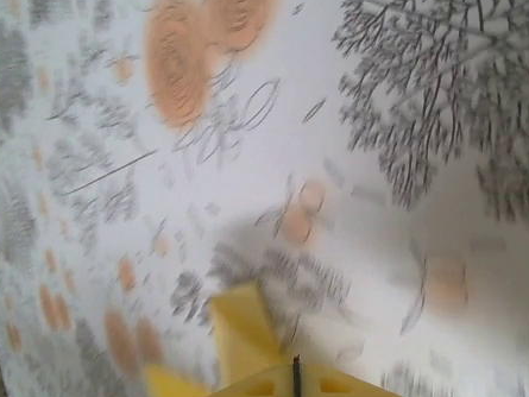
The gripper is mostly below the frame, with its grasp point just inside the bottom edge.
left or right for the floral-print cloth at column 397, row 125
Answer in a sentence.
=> The side of the gripper that the floral-print cloth at column 397, row 125 is on is the right.
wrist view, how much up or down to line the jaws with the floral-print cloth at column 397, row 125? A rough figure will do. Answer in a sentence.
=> On the wrist cam picture, the floral-print cloth at column 397, row 125 is away from where the fingers aim, vertically, by 5 cm up.
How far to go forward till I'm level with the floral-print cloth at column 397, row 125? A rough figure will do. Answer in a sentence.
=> Moving straight along its axis, the tool tip reaches the level of the floral-print cloth at column 397, row 125 after 3 cm.
